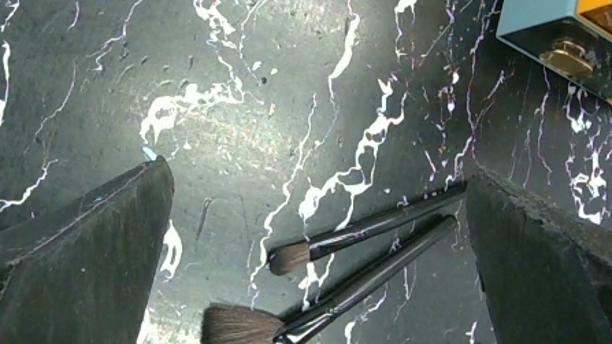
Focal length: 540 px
Query: Swinging the camera left or right would put the gold knob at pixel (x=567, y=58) farther from the centre of view. Which is it?
Options: right | left
Result: left
Query: With sorted(objs, key=lambda o: o.x), would the gold knob appear after or before a detection at the image's centre column?
Options: before | after
Result: after
